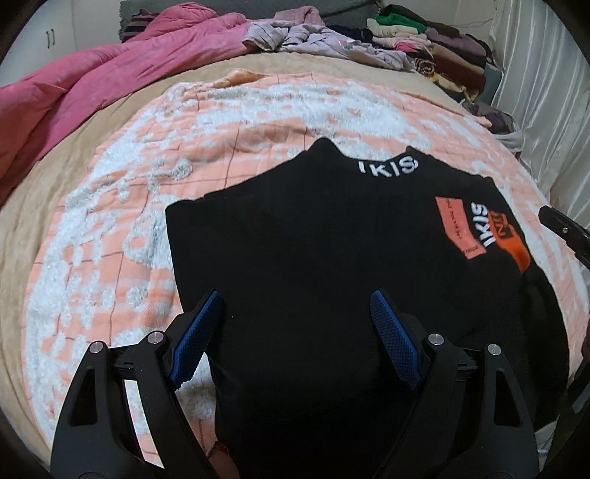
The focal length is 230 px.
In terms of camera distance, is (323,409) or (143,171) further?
(143,171)

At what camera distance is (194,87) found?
350mm

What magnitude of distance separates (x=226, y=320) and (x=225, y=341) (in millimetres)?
12

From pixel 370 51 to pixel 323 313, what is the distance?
0.97m

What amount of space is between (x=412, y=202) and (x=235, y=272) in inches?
6.56

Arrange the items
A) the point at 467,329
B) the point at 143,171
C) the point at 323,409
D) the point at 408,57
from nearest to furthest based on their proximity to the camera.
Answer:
1. the point at 323,409
2. the point at 467,329
3. the point at 143,171
4. the point at 408,57

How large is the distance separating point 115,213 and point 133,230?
3.7 centimetres

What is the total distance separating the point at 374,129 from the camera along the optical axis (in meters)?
0.29

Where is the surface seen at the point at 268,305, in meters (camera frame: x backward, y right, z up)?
(-0.123, -0.015, -0.040)

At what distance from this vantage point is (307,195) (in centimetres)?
17.8

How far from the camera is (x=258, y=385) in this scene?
9.6 centimetres

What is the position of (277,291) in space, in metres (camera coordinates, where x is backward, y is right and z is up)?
(-0.128, -0.010, -0.032)

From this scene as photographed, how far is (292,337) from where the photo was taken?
11.3 cm

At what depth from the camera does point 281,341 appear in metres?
0.11

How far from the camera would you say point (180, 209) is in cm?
15.1

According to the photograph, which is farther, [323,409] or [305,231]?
[305,231]

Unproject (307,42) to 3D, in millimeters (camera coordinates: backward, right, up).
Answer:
(-651, 50, 755)

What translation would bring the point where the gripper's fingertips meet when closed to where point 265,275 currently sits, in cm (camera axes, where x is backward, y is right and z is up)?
(-0.3, -1.7, 1.1)

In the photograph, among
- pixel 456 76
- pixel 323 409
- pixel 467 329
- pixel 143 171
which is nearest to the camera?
pixel 323 409

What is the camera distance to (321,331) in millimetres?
116

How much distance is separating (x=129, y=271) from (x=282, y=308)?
12.1 cm

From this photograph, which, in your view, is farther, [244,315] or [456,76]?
[456,76]

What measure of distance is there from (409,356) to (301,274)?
3.27 inches

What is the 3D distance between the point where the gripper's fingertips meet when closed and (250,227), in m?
0.05

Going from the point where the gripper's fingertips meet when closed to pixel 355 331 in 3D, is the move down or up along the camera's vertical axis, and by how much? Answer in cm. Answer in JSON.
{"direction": "down", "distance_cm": 2.0}

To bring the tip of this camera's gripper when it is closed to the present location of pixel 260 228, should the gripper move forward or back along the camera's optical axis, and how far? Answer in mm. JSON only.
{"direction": "forward", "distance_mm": 21}

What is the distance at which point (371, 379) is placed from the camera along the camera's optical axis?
101 millimetres
